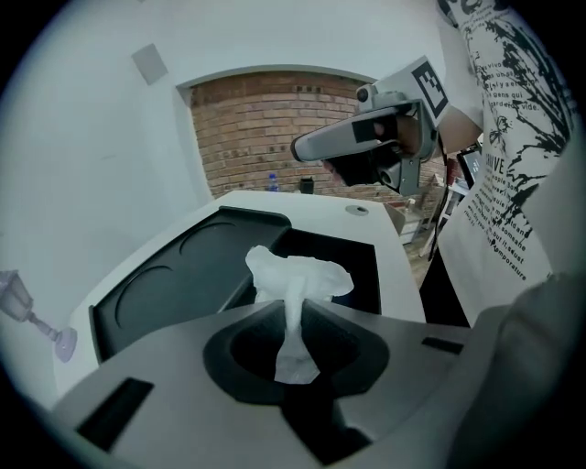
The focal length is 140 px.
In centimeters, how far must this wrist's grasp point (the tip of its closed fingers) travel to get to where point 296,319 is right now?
1.9

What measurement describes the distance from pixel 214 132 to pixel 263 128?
0.37 metres

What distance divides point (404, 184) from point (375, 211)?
1.092ft

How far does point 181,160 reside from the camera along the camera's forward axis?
27.00 inches

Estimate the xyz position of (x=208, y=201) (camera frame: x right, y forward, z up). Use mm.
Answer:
(-720, 1051, 263)

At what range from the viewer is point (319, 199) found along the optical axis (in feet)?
1.72

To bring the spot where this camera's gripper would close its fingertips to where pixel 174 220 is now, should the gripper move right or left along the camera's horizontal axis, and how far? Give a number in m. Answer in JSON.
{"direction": "left", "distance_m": 0.842}

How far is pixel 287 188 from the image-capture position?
1.20 meters

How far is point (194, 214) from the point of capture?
471 mm

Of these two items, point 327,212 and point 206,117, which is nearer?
point 327,212

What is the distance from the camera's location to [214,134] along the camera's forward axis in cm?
82.8

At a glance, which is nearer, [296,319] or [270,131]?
[296,319]

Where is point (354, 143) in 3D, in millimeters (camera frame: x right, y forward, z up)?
(56, 108, 83)

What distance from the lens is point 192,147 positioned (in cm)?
78.8

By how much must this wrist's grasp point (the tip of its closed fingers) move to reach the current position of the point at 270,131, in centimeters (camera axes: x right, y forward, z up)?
(-18.1, 79.6, 82.6)

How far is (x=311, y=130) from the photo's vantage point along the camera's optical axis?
0.95m

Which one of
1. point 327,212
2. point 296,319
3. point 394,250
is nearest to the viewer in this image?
point 296,319

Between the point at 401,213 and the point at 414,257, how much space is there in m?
0.50

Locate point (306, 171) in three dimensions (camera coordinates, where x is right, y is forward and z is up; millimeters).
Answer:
(111, 1143, 534)

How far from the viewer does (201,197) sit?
946mm

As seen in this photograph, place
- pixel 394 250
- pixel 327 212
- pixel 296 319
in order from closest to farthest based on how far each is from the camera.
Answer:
pixel 296 319 < pixel 394 250 < pixel 327 212

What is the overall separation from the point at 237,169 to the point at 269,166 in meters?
0.26

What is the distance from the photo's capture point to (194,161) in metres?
0.83

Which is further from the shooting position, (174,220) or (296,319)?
(174,220)

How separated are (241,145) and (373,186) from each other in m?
1.35

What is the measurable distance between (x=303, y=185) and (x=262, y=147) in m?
0.45
